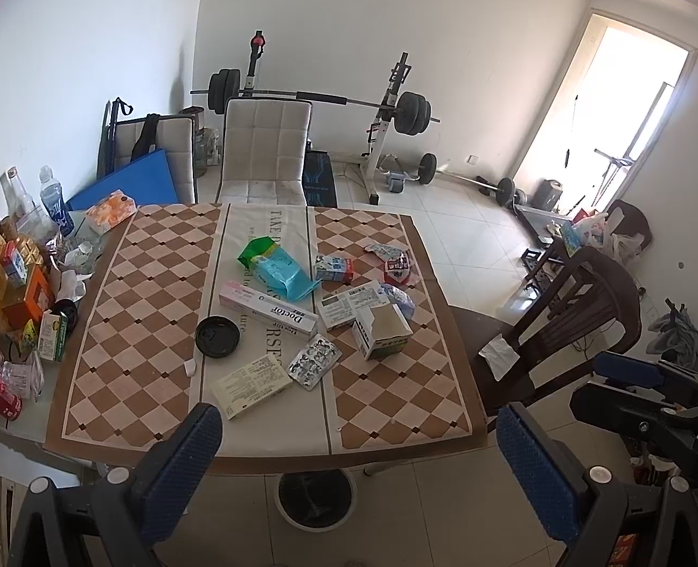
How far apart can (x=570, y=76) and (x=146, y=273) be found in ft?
11.332

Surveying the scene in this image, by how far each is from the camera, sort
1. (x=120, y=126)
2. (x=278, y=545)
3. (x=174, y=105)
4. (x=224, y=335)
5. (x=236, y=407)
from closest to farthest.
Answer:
1. (x=236, y=407)
2. (x=224, y=335)
3. (x=278, y=545)
4. (x=120, y=126)
5. (x=174, y=105)

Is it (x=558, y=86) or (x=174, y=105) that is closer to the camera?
(x=174, y=105)

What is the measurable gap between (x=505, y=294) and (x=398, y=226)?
4.740ft

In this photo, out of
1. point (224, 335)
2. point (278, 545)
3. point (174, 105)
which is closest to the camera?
point (224, 335)

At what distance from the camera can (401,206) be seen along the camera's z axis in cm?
249.7

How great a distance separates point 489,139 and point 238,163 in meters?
2.328

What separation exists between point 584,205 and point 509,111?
1.627 metres

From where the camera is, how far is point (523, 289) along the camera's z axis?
85.32 inches

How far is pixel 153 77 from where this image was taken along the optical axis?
1305 millimetres

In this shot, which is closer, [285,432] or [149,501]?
[149,501]

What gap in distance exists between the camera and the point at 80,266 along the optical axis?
609mm

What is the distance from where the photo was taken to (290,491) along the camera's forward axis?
934 mm

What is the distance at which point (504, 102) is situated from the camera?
2375 mm

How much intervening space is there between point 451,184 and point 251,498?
3.016m

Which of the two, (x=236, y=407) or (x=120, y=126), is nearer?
(x=236, y=407)

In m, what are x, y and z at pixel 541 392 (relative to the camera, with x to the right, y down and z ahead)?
(0.725, 0.400, 1.045)

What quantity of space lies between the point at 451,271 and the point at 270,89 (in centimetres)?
186.1

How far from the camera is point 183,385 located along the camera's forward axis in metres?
0.531

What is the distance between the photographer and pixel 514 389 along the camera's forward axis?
3.471 feet

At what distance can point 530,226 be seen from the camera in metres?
2.748

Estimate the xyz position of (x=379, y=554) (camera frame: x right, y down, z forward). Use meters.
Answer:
(0.105, 0.992, 0.906)

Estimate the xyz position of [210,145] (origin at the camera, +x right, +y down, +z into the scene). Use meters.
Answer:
(-1.037, -1.046, 2.170)
